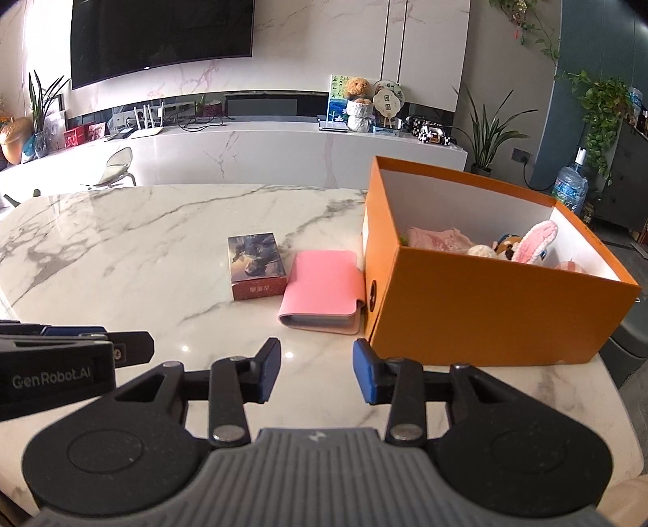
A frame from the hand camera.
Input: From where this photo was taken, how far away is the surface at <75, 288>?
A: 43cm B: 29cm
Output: B
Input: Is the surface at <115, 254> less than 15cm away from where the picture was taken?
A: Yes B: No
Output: B
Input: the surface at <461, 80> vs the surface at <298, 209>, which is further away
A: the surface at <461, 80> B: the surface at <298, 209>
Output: A
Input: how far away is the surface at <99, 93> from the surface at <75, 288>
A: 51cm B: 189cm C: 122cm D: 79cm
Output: B
